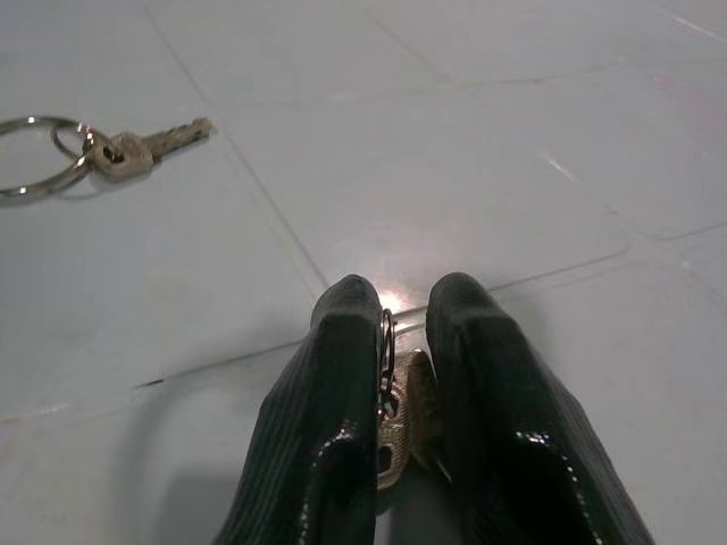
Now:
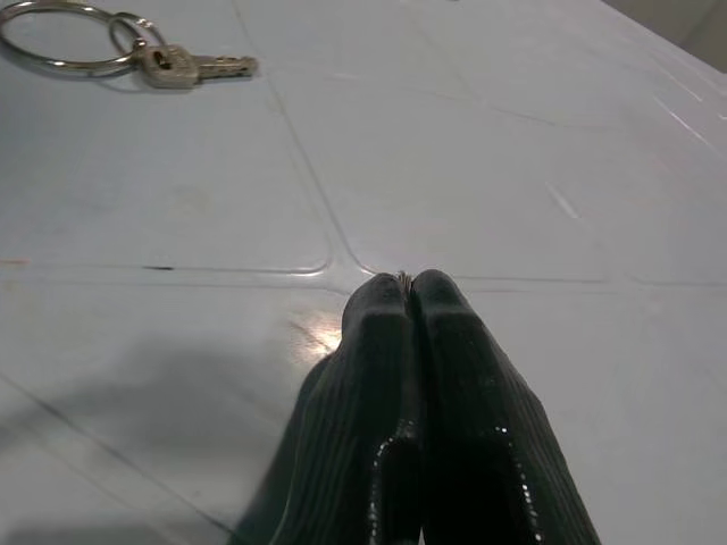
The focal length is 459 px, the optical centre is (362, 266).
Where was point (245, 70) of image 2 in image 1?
[200, 133]
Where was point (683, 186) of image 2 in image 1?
[701, 105]
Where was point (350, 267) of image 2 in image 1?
hidden
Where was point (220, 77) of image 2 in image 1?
[177, 148]
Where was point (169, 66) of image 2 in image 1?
[121, 158]
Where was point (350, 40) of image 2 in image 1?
[303, 58]
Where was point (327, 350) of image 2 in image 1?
hidden
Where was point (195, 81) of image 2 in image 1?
[152, 162]
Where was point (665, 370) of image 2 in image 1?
[713, 338]
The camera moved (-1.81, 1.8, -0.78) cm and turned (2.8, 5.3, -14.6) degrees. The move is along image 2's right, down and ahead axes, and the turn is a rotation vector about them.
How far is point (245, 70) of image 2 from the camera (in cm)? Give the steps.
Match in image 1: (200, 133)
Lens distortion: small
Corrected for the turn = (200, 133) rotated by (-2.8, -5.3, 14.6) degrees = (191, 110)
Parallax in x = 191 − 245 = -54 px
Pixels from centre = 191 − 362 = -171 px
Depth = (focal length × move right − pixels from centre × move ahead) / parallax = (459 × (-1.81) − (-171) × (-0.78)) / (-54) = (-830.79 − 133.38) / (-54) = -964.17 / (-54) = 17.9 cm
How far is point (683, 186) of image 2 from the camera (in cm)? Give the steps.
Match in image 1: (701, 105)
Lens distortion: small
Corrected for the turn = (701, 105) rotated by (-2.8, -5.3, 14.6) degrees = (661, 217)
Parallax in y = 217 − 186 = 31 px
Pixels from centre = 217 − 266 = -49 px
Depth = (focal length × move down − pixels from centre × move ahead) / parallax = (459 × 1.8 − (-49) × (-0.78)) / 31 = (826.2 − 38.22) / 31 = 787.98 / 31 = 25.4 cm
